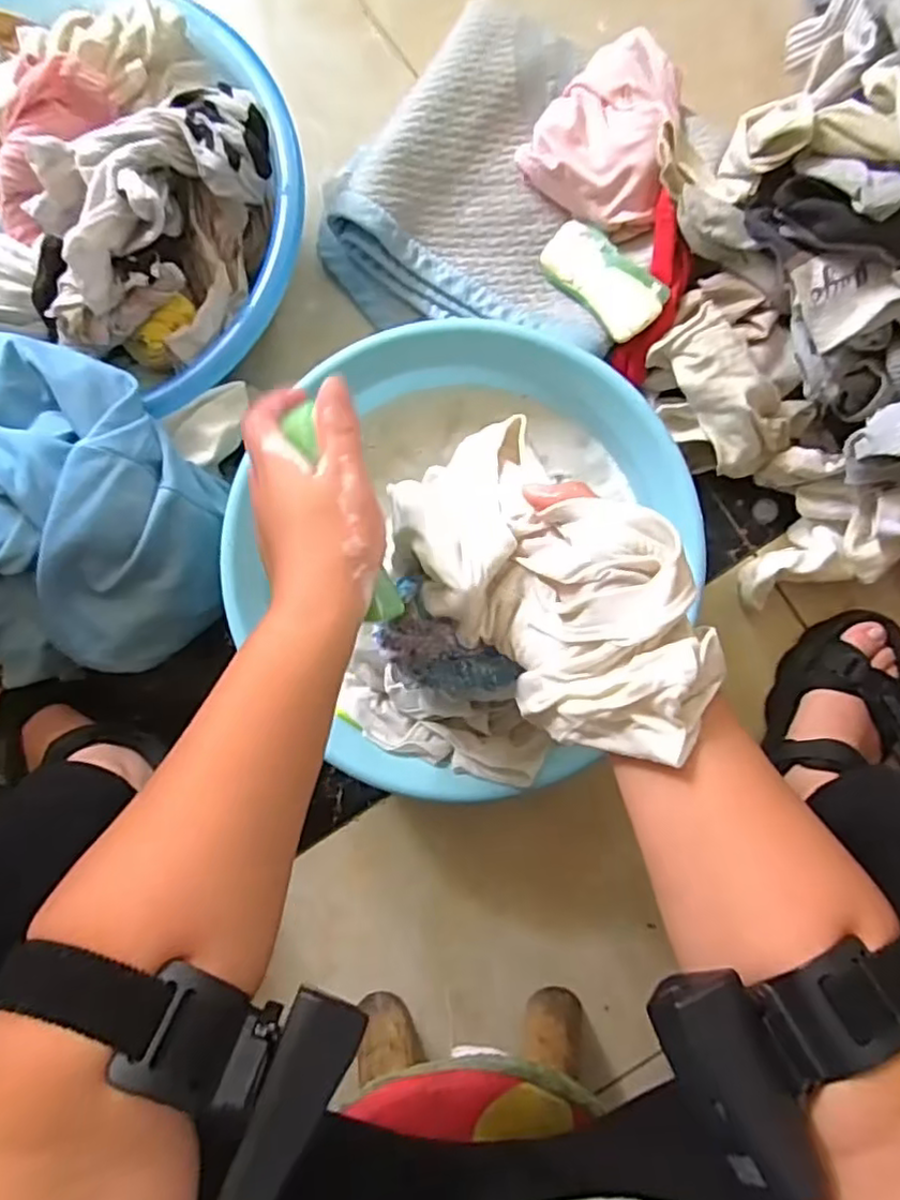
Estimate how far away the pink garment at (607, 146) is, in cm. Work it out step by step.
Opposite edges: (663, 49), (550, 201)
Actual span: about 15.8 cm
Span in pixels = sqrt((663 - 550)^2 + (201 - 49)^2) = 189 px
Focal length: about 680 px
Depth = focal length * actual span / span in pixels = 680 * 15.8 / 189 = 56.8 cm
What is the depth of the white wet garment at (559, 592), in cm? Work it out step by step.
Opposite edges: (426, 470), (689, 758)
Actual span: about 19.3 cm
Span in pixels = sqrt((689 - 426)^2 + (758 - 470)^2) = 390 px
Depth = focal length * actual span / span in pixels = 680 * 19.3 / 390 = 33.7 cm
